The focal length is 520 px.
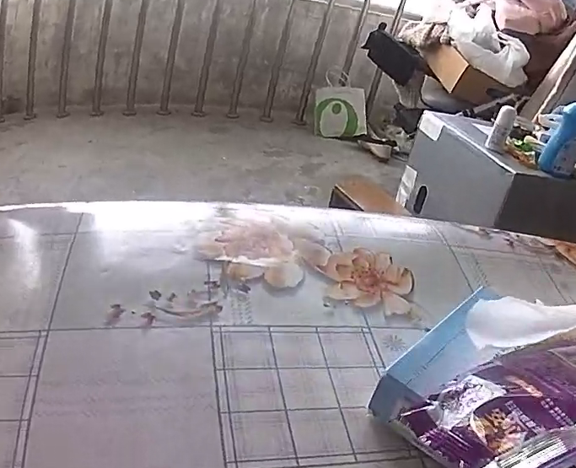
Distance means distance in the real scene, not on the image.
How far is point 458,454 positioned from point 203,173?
150.9cm

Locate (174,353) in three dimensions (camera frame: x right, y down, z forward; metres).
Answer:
(-0.059, 0.058, 0.259)

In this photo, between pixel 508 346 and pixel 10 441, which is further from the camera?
pixel 508 346

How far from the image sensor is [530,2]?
1383 mm

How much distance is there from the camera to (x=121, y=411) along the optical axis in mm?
221

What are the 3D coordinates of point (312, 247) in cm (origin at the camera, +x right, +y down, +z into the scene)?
(1.7, 1.0, 36.5)

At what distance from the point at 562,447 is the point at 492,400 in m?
0.040

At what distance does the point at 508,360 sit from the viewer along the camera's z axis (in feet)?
0.702

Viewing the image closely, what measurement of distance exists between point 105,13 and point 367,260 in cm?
192.0

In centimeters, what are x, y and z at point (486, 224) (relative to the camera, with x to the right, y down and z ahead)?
(39.2, -2.9, 99.3)

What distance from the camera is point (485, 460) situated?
0.548 feet

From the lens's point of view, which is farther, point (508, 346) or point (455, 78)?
point (455, 78)

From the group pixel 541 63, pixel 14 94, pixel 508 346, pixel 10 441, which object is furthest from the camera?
pixel 14 94

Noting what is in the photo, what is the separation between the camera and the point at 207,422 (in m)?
0.223

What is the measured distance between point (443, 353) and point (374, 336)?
0.060m

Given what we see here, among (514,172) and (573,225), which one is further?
(573,225)

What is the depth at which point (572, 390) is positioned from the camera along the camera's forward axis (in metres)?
0.185

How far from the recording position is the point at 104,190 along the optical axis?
1.447 m

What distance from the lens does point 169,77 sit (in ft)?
6.701

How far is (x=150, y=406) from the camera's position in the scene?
227 millimetres

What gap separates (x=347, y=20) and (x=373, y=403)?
6.786ft

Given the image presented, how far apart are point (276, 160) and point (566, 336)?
1.629 metres

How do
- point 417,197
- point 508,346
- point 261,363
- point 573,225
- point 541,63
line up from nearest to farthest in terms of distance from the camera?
point 508,346 < point 261,363 < point 573,225 < point 417,197 < point 541,63
